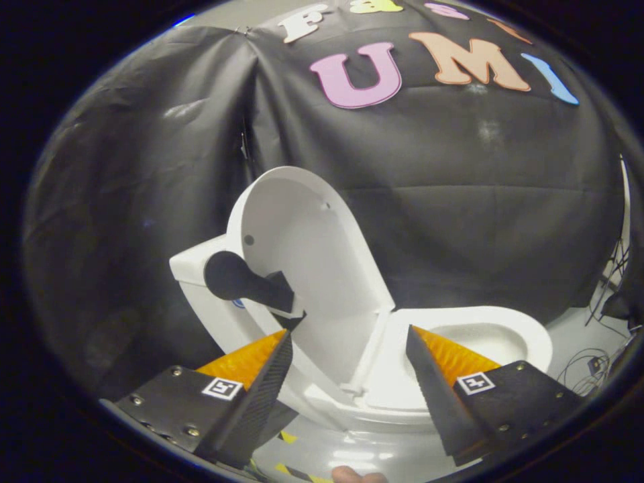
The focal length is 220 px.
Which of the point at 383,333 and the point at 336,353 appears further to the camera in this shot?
the point at 383,333

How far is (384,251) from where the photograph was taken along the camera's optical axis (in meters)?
0.713

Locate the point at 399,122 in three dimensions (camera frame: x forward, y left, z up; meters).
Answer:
(0.553, -0.222, 0.425)

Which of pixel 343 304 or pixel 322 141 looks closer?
pixel 343 304

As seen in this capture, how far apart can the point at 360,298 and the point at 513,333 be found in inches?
14.60

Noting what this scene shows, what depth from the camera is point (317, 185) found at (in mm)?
443

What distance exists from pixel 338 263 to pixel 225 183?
42.2cm

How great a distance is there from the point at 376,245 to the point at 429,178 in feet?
1.009

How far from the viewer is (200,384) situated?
6.4 centimetres

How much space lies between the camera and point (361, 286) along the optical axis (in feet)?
1.717

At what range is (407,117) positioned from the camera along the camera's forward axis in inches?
21.07

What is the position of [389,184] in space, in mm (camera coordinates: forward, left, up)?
(636, -203, 206)

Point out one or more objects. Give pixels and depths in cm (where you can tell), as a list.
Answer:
- bowl (492, 339): 32.2 cm
- tank (196, 268): 21.4 cm
- toilet lid (310, 268): 38.8 cm
- black handle (247, 278)
- seat (398, 382)

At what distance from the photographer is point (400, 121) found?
1.801 feet

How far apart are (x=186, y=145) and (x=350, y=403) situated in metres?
0.777

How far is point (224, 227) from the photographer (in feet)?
1.889

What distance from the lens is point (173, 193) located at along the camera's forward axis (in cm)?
48.2
